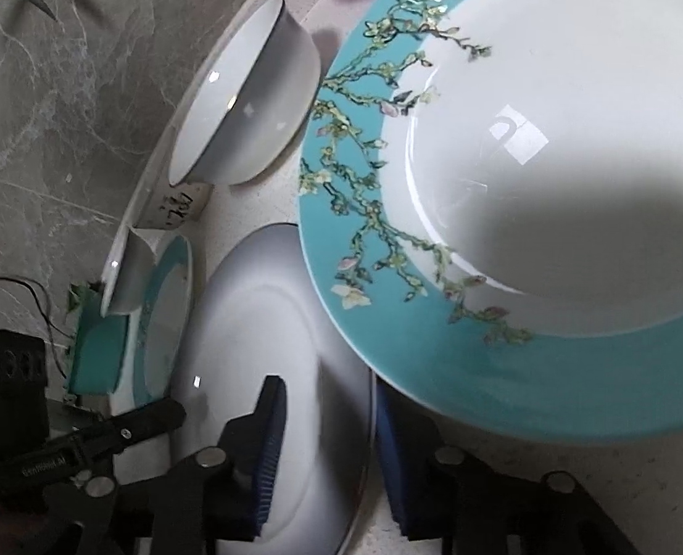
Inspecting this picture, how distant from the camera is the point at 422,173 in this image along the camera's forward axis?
14.3 cm

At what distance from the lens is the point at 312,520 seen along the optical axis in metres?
0.12

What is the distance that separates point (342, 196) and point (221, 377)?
0.14 meters

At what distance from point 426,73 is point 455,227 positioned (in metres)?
0.08

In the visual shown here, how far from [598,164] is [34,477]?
11.82 inches

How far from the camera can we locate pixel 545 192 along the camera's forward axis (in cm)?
10.4

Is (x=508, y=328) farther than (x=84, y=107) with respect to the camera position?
No

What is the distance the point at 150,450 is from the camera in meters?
0.33

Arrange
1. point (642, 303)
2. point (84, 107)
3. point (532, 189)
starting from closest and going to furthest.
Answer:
point (642, 303) → point (532, 189) → point (84, 107)

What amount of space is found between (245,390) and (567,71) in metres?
0.21

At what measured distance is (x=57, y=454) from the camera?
5.97 inches

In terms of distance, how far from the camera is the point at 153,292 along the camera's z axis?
407 mm

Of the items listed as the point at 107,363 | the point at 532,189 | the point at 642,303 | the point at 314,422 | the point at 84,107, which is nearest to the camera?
the point at 642,303

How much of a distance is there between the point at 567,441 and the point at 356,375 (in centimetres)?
8.8

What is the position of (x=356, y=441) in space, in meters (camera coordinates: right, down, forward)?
(0.006, 0.057, 0.123)

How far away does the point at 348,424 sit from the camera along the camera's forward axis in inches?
5.11

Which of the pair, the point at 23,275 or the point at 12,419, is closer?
the point at 12,419

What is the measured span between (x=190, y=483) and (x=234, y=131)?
185mm

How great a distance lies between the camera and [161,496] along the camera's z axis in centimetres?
6.1

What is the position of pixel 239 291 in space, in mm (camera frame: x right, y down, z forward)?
(-62, 9, 223)

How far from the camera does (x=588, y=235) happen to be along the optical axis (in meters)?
0.09

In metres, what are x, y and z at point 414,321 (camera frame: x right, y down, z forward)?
(0.020, 0.012, 0.103)

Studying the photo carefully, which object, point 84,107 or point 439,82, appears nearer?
point 439,82
